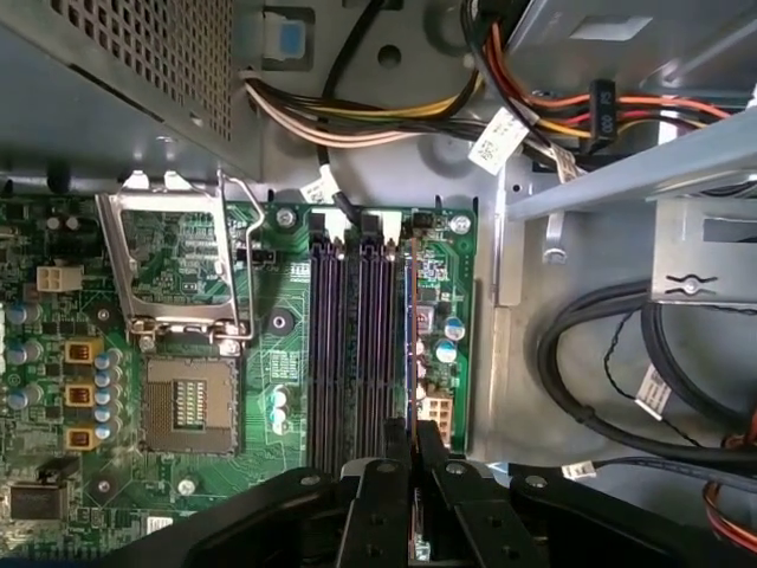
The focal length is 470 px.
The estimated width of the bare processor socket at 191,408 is 4 centimeters.
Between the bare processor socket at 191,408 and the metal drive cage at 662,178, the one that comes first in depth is the metal drive cage.
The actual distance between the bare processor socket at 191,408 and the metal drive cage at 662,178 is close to 19 centimeters.
